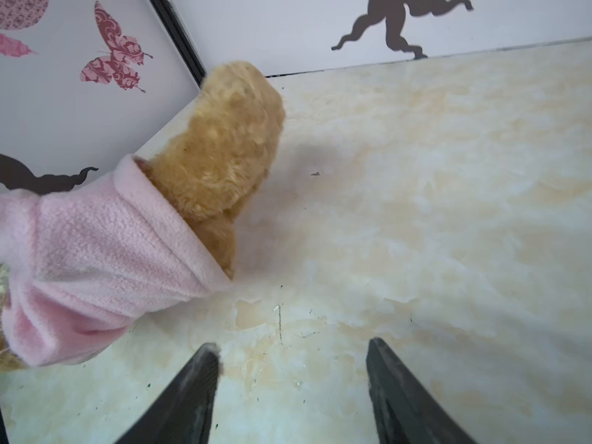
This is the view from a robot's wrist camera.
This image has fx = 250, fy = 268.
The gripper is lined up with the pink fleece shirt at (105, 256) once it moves 10.2 cm to the left and 0.3 cm up.
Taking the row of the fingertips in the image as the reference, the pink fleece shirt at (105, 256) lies above it.
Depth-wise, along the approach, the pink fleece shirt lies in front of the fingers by 5.3 cm.
